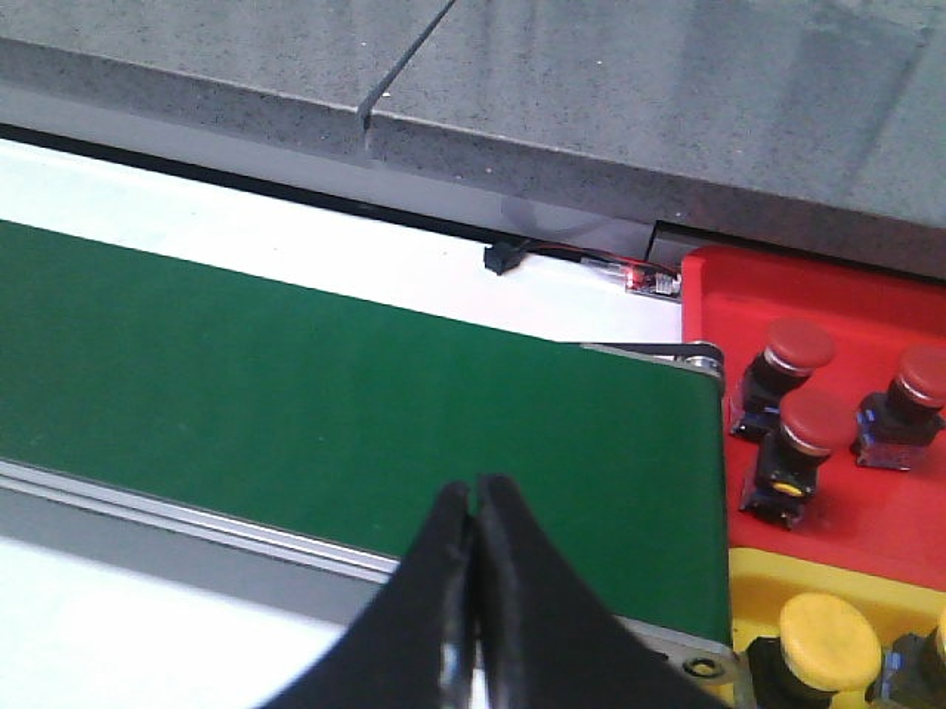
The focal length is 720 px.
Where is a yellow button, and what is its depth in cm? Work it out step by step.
Location: (829, 641)
Edges: (781, 641), (878, 641)
Apparent size = 878 - 781 = 97 px
Real size ~ 3.8 cm
Distance = focal length * real size / apparent size = 720 * 3.8 / 97 = 28.2 cm
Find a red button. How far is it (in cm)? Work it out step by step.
Location: (800, 343)
Edges: (769, 343), (832, 343)
Apparent size = 832 - 769 = 63 px
Real size ~ 3.5 cm
Distance = focal length * real size / apparent size = 720 * 3.5 / 63 = 40.0 cm
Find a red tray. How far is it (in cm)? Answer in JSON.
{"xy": [872, 520], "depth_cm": 41.4}
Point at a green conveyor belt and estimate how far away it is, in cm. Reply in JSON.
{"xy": [314, 412], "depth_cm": 35.1}
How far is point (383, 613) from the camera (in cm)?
7.7
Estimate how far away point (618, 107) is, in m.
0.56
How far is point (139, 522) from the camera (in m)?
0.32
